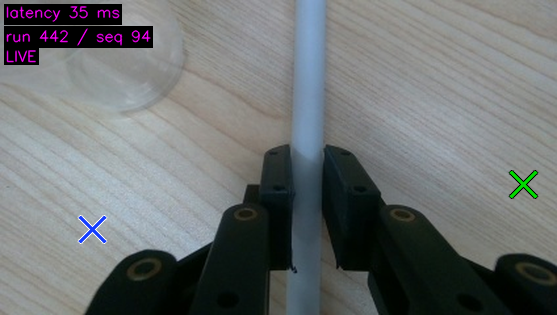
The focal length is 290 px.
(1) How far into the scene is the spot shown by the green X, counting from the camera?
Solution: Approx. 11.3 cm
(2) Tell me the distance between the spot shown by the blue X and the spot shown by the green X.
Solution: Approx. 17.2 cm
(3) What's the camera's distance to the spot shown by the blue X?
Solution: Approx. 11.1 cm
